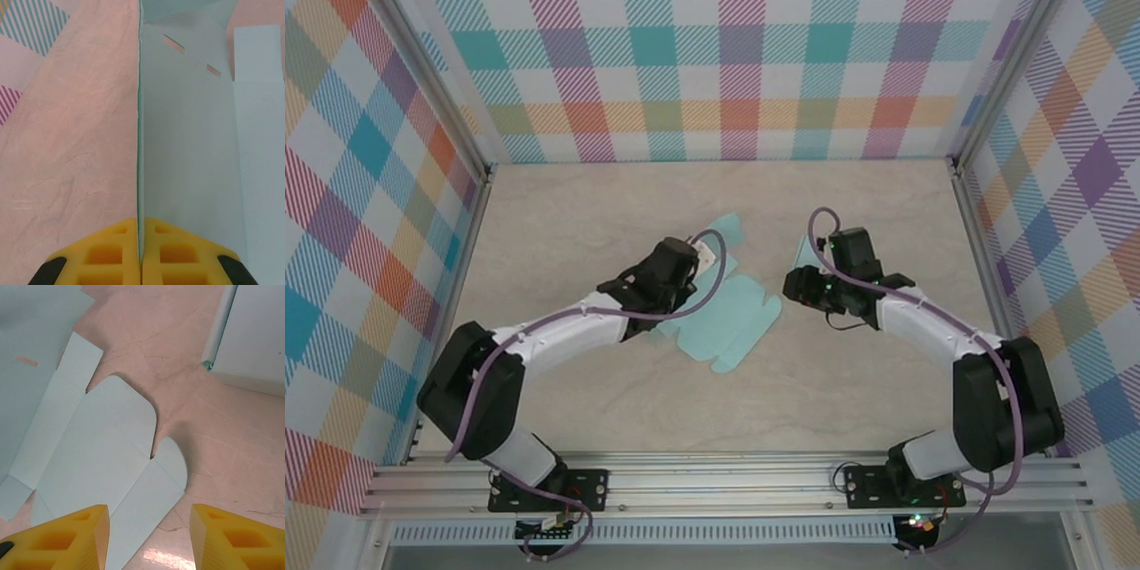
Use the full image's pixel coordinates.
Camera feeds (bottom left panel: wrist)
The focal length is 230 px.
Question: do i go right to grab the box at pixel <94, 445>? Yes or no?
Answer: no

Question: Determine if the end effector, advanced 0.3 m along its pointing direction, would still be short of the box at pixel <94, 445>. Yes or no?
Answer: no

